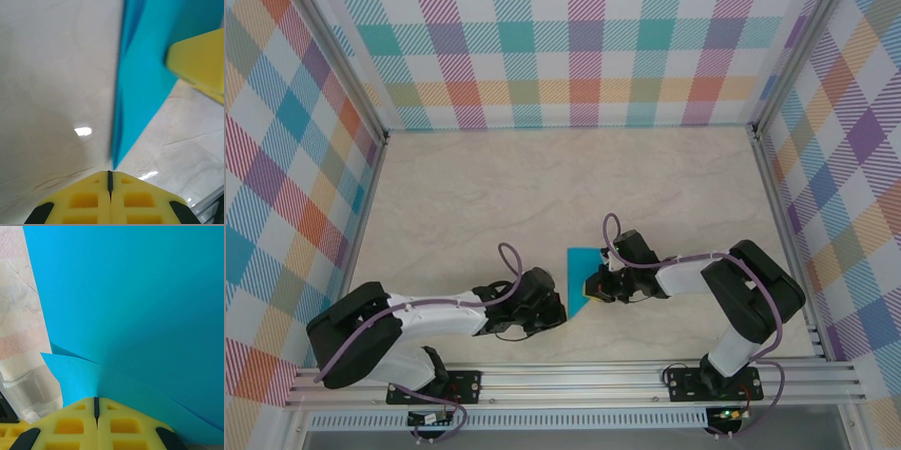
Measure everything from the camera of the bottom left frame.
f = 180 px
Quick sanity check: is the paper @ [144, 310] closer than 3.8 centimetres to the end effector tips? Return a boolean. False
